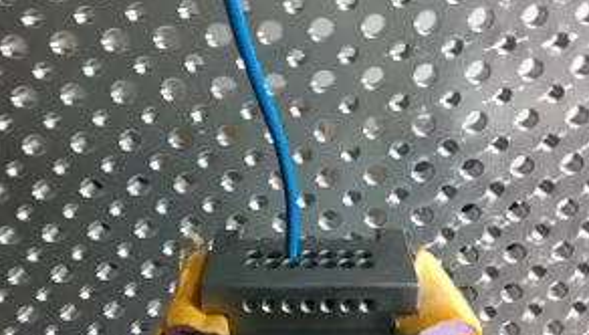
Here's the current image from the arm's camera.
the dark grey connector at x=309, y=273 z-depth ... 118mm
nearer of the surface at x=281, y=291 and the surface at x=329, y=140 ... the surface at x=281, y=291
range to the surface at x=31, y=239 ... 268mm
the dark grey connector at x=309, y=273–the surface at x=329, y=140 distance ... 137mm
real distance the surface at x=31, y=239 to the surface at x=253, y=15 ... 138mm
